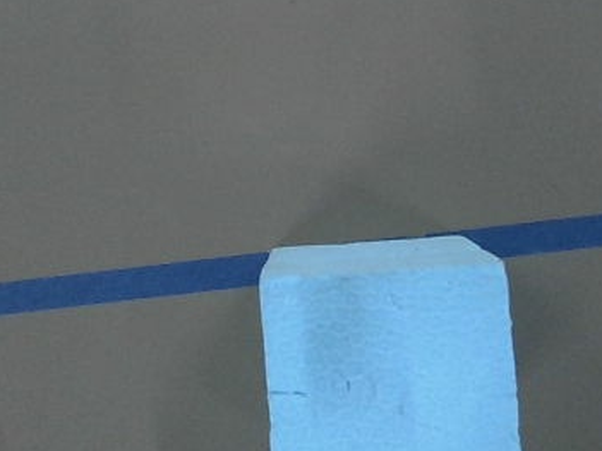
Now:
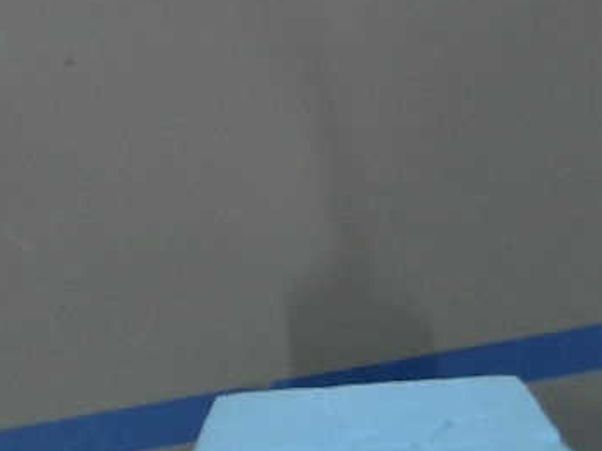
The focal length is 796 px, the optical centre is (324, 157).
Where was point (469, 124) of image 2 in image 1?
[518, 76]
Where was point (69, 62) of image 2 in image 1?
[261, 20]
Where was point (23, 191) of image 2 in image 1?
[225, 103]
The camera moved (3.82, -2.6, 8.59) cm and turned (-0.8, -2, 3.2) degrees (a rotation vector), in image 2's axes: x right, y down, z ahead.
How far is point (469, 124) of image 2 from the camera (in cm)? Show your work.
In image 1: (518, 76)
Lens distortion: small
Corrected for the turn = (518, 76) rotated by (0.8, 2, -3.2) degrees = (543, 52)
Shift in x = 543 - 469 = 74 px
Pixels from centre = 543 - 324 = 219 px
Depth = (focal length * move right - pixels from centre * move ahead) / shift = (796 * 3.82 - 219 * 8.59) / 74 = (3040.72 - 1881.21) / 74 = 1159.51 / 74 = 15.7 cm
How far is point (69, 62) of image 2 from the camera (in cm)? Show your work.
In image 1: (261, 20)
Lens distortion: small
Corrected for the turn = (261, 20) rotated by (0.8, 2, -3.2) degrees = (281, 12)
Shift in x = 281 - 69 = 212 px
Pixels from centre = 281 - 324 = -43 px
Depth = (focal length * move right - pixels from centre * move ahead) / shift = (796 * 3.82 - (-43) * 8.59) / 212 = (3040.72 - (-369.37)) / 212 = 3410.09 / 212 = 16.1 cm
